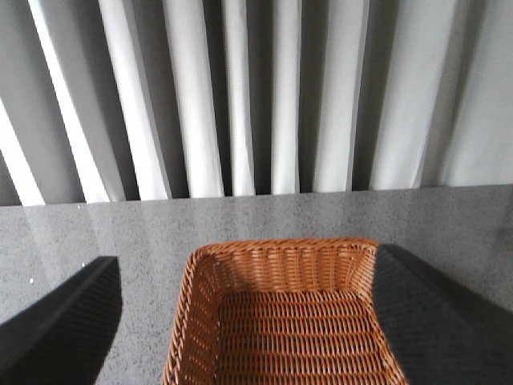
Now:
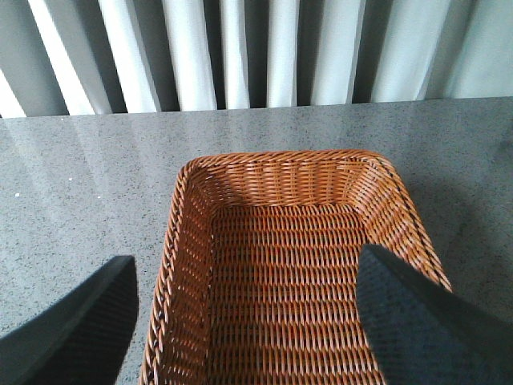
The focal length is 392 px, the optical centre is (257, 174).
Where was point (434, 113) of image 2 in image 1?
[430, 200]
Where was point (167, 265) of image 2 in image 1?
[175, 354]
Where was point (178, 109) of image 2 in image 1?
[188, 196]
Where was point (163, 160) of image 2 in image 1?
[173, 245]
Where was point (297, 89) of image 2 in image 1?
[299, 177]
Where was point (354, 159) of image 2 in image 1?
[355, 247]
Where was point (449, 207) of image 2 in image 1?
hidden
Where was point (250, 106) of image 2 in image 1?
[255, 192]
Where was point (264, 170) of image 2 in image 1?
[269, 257]
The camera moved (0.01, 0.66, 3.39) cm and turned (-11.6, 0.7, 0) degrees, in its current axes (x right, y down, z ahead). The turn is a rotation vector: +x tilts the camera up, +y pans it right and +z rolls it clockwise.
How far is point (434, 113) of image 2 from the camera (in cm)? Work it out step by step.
In image 1: (430, 200)
Lens distortion: small
Corrected for the turn = (430, 200) rotated by (11.6, -0.7, 0) degrees = (426, 120)
Shift in x = 426 - 434 = -8 px, too small to triangulate
Depth by eye ≈ 65.1 cm
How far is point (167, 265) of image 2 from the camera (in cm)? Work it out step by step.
In image 1: (175, 354)
Lens distortion: small
Corrected for the turn = (175, 354) rotated by (11.6, -0.7, 0) degrees = (176, 265)
Shift in x = 176 - 167 = 9 px, too small to triangulate
Depth by eye ≈ 35.1 cm
